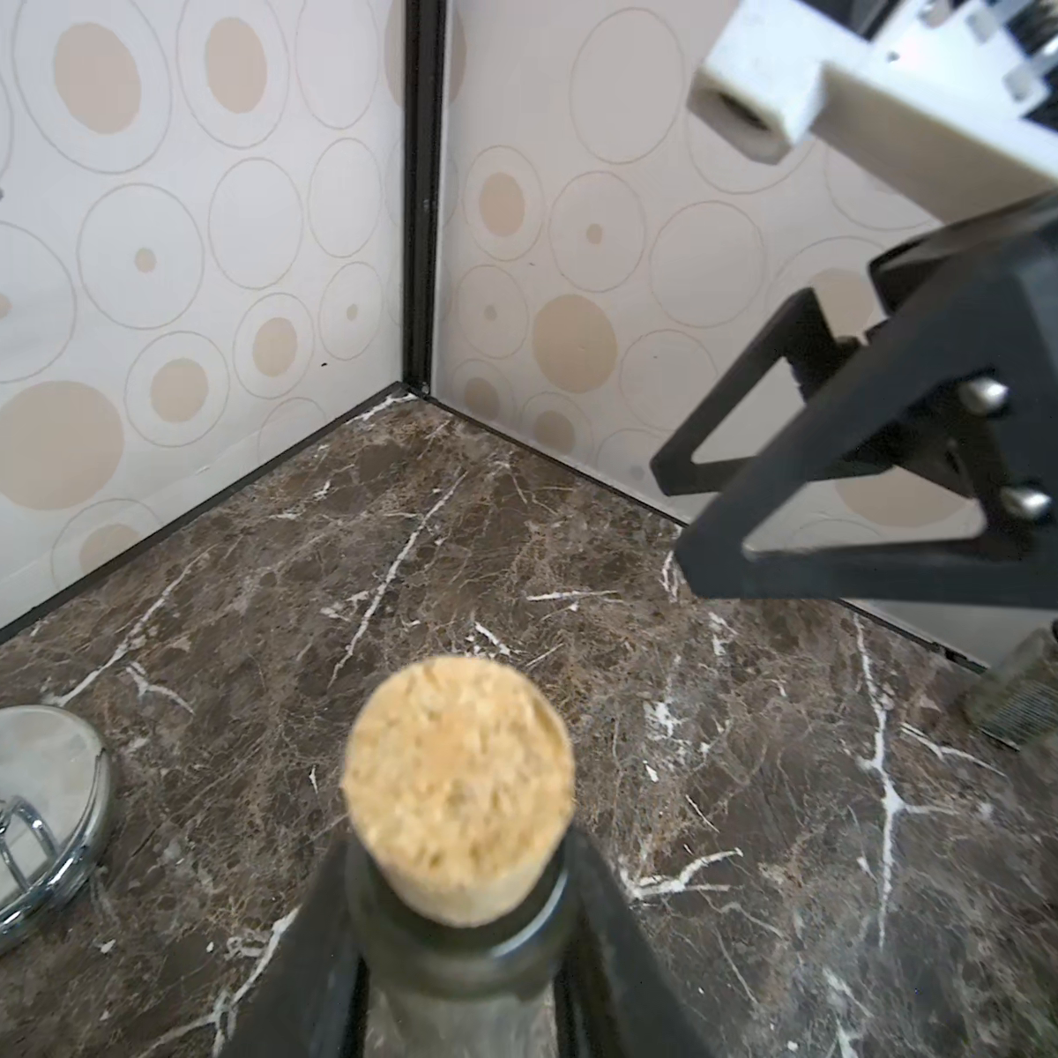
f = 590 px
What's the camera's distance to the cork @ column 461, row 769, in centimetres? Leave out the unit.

6.0

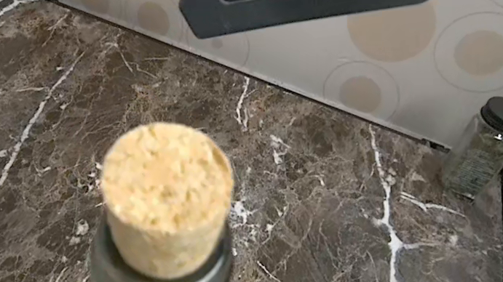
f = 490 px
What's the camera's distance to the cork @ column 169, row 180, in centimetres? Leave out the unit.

8.1

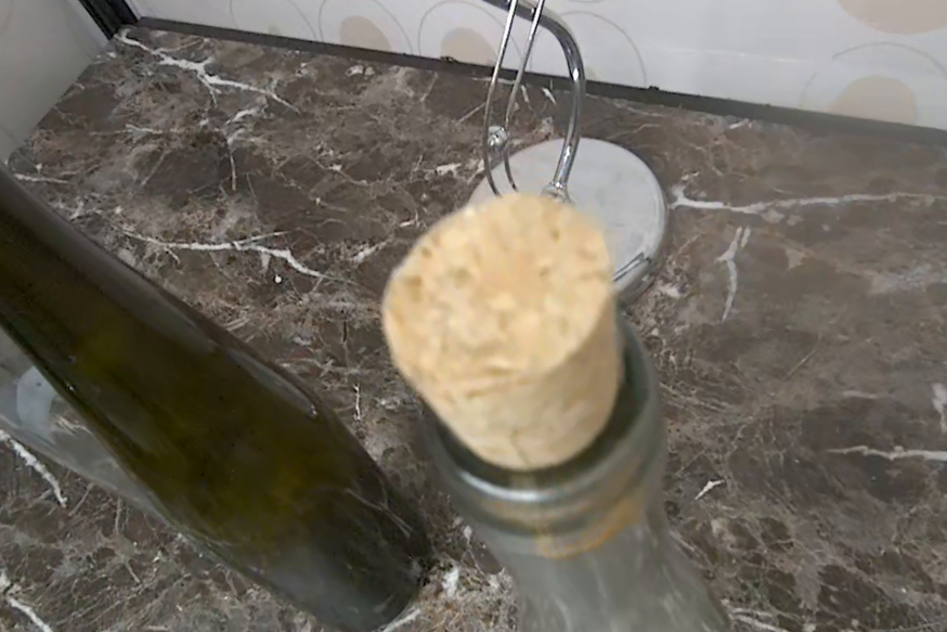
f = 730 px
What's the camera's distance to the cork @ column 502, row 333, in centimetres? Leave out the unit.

6.5

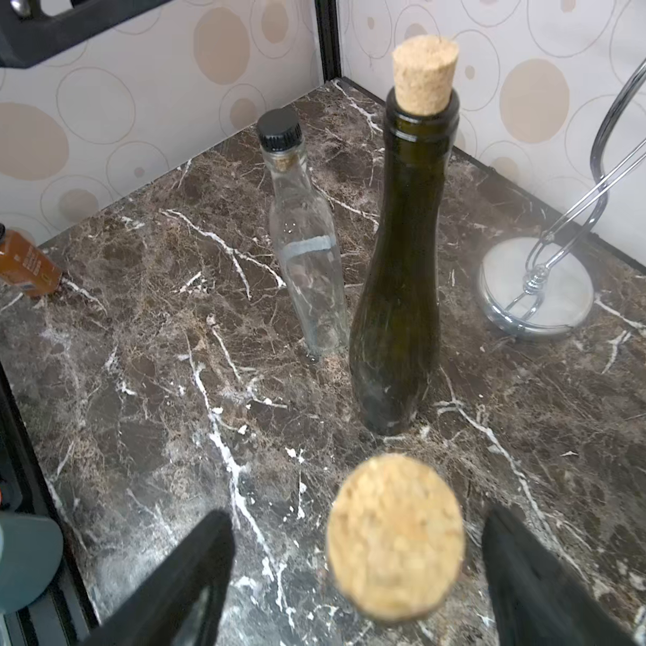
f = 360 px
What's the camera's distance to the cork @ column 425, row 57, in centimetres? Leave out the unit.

11.8

